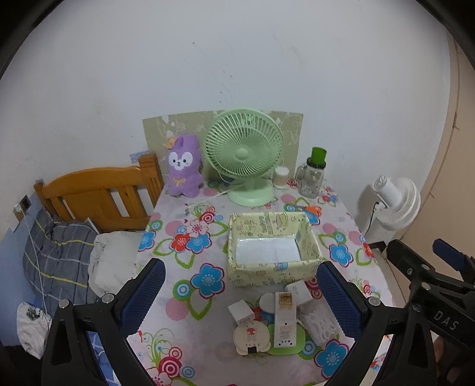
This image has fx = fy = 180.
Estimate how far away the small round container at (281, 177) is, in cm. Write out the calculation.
True size ≈ 8.3 cm
Edges: (280, 166), (280, 188)
Apparent size = 188 − 166 = 22 px
Distance = focal length × true size ÷ apparent size = 180 × 8.3 ÷ 22 = 67.9 cm
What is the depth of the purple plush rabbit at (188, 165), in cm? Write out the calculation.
True size ≈ 11.6 cm
Edges: (167, 165), (200, 166)
Apparent size = √((200 − 167)² + (166 − 165)²) = 33 px
Distance = focal length × true size ÷ apparent size = 180 × 11.6 ÷ 33 = 63.3 cm
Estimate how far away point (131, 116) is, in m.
0.527
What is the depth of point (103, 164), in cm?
62.9
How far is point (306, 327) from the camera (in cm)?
30.7
